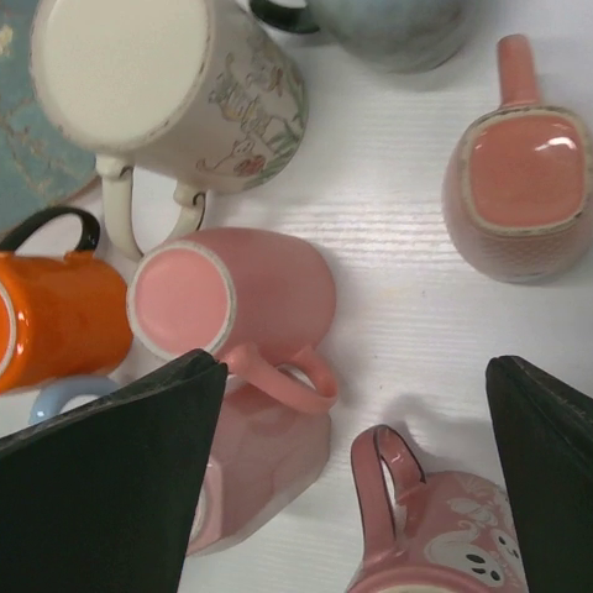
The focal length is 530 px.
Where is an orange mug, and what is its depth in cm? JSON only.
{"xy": [26, 326], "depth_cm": 29.0}
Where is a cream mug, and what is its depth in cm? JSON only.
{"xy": [168, 85], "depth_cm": 23.3}
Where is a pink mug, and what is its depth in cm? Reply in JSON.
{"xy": [230, 295], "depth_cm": 23.4}
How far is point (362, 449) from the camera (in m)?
0.270
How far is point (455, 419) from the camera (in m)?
0.311
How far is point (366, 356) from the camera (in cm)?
32.5
